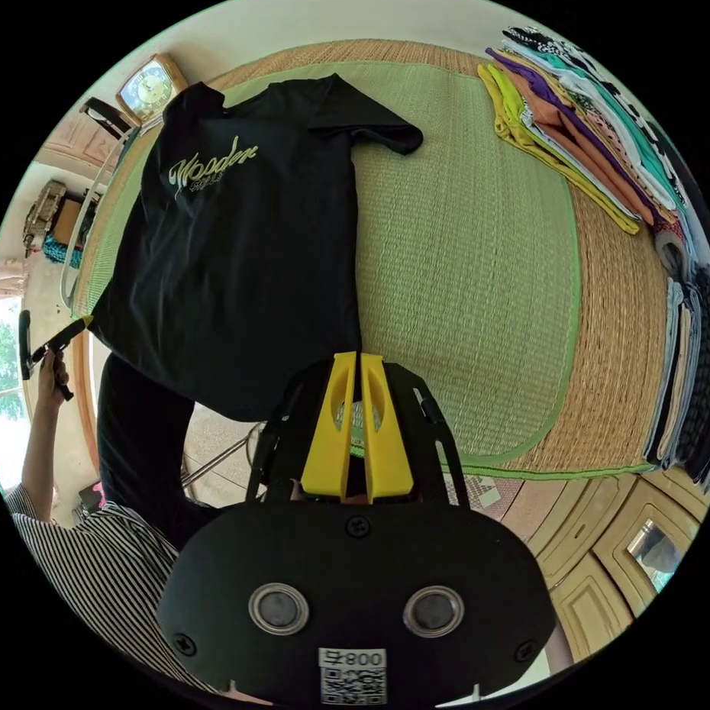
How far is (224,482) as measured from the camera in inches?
35.03

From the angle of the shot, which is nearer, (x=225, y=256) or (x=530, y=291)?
(x=530, y=291)

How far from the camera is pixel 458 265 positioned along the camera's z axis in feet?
0.617

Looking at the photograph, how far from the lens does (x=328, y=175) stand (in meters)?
0.197

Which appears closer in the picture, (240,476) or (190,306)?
(190,306)

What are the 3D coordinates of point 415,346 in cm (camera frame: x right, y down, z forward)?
(5.7, -0.9, 19.7)

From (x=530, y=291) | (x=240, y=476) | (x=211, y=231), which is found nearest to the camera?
(x=530, y=291)

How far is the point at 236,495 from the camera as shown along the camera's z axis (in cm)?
88.6

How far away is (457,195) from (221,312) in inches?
11.89

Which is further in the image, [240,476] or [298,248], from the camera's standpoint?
[240,476]

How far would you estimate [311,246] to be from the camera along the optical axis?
20.6 centimetres

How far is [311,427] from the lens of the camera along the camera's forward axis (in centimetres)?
7.5

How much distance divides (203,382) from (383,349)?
229mm

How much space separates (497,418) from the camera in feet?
0.610

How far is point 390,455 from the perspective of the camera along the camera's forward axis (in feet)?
0.220

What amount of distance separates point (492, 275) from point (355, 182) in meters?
0.178

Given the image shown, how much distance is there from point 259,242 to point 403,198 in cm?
16.7

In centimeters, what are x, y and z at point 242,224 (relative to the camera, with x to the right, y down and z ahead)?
(-13.9, -16.2, 21.7)

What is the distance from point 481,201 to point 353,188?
144 millimetres

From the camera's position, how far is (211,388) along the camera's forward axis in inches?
9.22

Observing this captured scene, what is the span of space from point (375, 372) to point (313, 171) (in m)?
0.255

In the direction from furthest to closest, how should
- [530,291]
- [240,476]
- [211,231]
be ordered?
[240,476]
[211,231]
[530,291]

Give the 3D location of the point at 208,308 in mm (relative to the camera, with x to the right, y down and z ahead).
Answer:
(-181, -58, 225)
